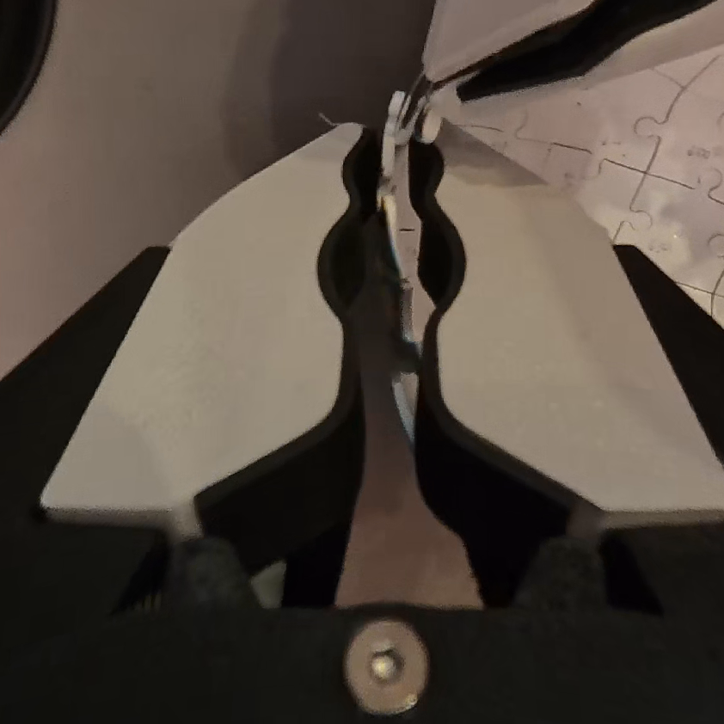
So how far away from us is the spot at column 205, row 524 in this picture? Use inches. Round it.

3

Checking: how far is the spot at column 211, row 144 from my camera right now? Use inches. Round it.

5

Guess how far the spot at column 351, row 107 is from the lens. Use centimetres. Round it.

14

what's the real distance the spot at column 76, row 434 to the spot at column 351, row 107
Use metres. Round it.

0.10

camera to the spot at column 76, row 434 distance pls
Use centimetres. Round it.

7

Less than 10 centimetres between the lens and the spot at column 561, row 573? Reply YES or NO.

YES.

